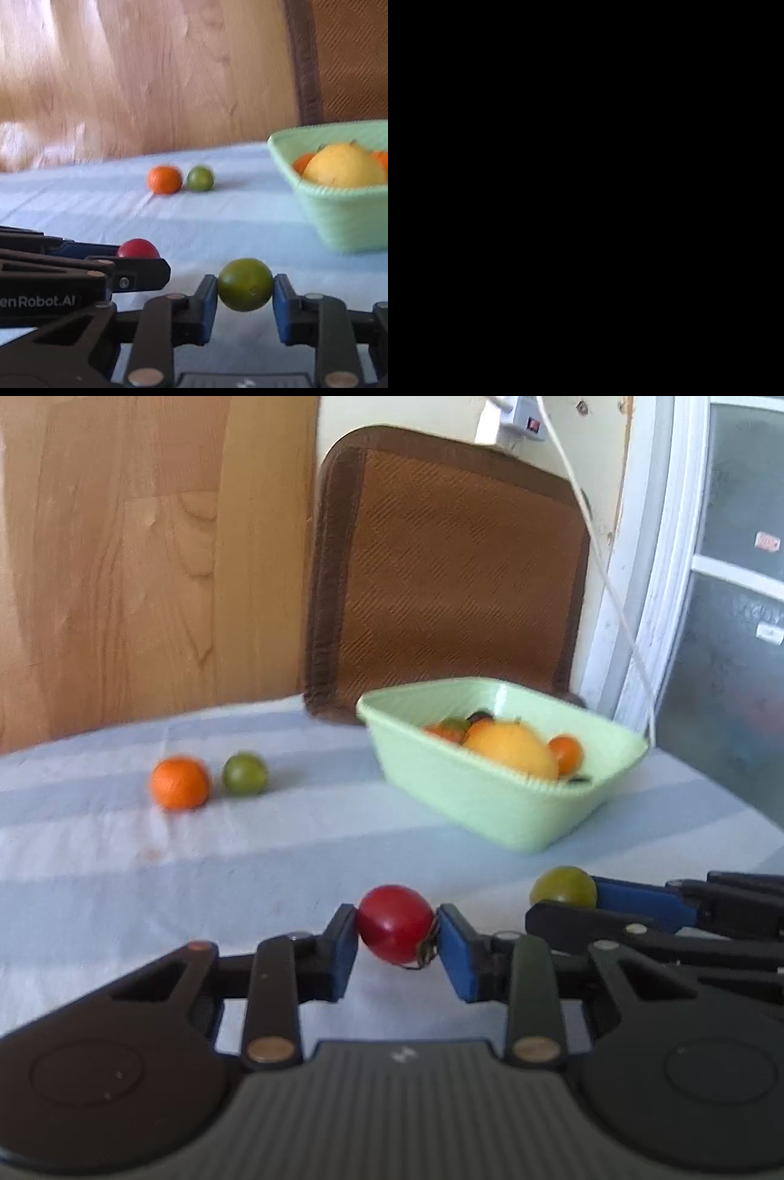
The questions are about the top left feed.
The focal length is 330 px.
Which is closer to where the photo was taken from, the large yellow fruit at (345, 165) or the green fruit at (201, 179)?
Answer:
Looks like the large yellow fruit.
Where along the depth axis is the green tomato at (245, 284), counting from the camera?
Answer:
13.3 cm, roughly.
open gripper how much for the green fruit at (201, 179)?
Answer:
I'd put it at 2.9 cm.
